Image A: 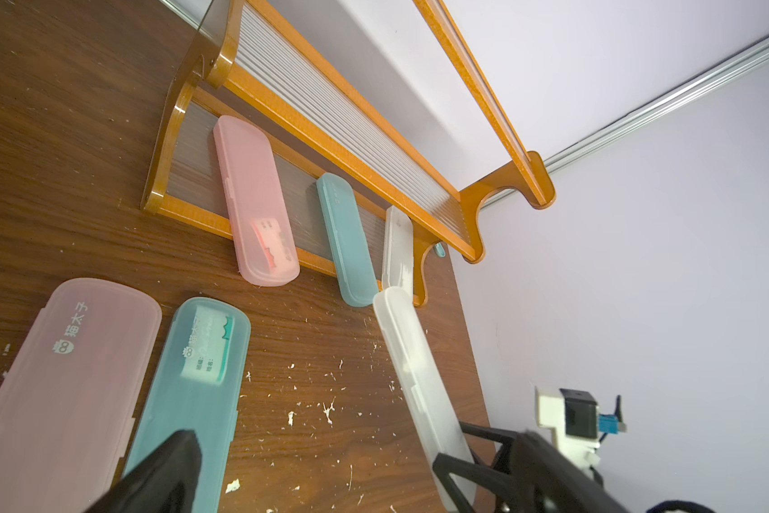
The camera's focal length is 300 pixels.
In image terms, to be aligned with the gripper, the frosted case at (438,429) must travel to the left.
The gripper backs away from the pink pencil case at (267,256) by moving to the right.
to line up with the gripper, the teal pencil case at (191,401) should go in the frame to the right.
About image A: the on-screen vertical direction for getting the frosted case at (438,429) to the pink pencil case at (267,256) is up
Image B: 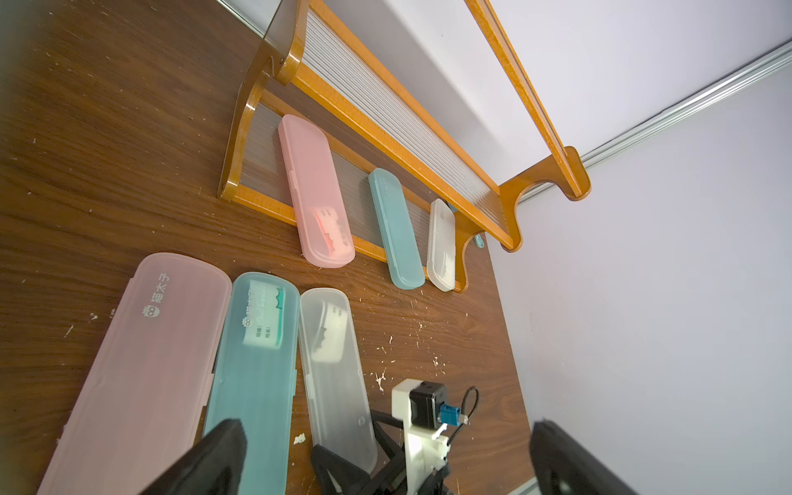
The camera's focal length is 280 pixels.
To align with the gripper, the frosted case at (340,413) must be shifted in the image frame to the right.
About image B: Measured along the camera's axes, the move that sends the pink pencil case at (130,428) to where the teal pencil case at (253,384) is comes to 5.8 centimeters to the right, 0.5 centimeters up and 6.6 centimeters forward.
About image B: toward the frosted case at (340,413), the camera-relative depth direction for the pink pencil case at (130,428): farther
